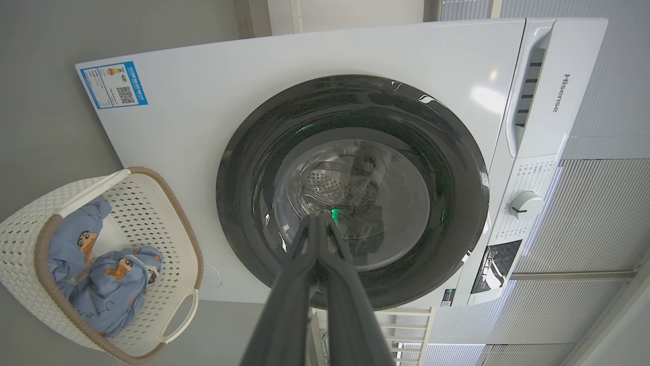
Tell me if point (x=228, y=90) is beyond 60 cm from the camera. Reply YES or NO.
NO
